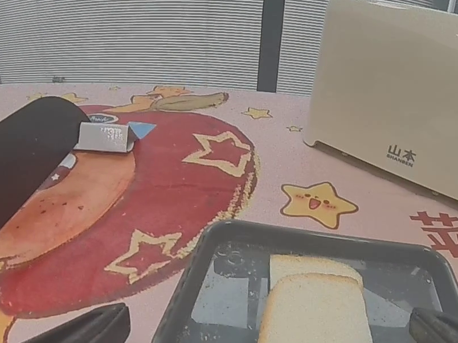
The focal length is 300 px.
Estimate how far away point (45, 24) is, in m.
1.11
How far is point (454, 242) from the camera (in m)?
0.21
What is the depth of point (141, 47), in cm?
118.5
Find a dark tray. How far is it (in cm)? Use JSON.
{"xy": [205, 337], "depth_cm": 13.1}
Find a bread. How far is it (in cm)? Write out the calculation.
Pixel: (281, 264)
Edge pixels: (270, 273), (358, 273)
Size in pixels = 358 - 270 = 88 px
True size: about 5.0 cm
Distance from the camera = focal length * true size / size in pixels = 300 * 5.0 / 88 = 17.0 cm
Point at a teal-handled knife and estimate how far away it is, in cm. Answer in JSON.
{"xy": [31, 134], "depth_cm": 20.5}
